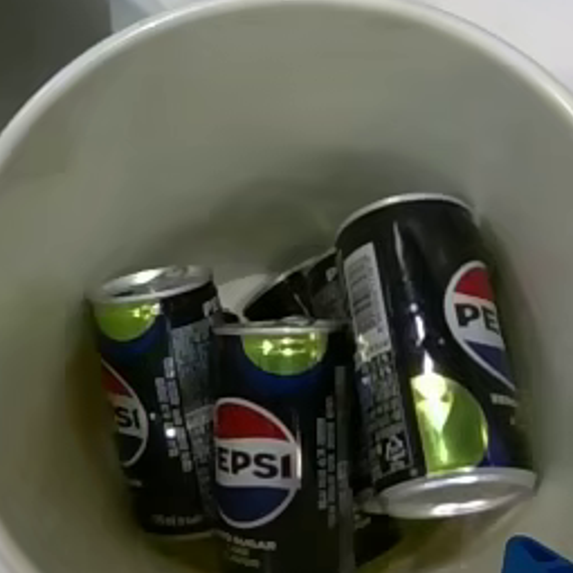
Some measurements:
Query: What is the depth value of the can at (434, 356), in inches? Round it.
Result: I'd estimate 11in.
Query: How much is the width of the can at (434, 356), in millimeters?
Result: Somewhere near 50mm.
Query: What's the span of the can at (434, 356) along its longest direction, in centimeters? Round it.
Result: Looks like 11cm.
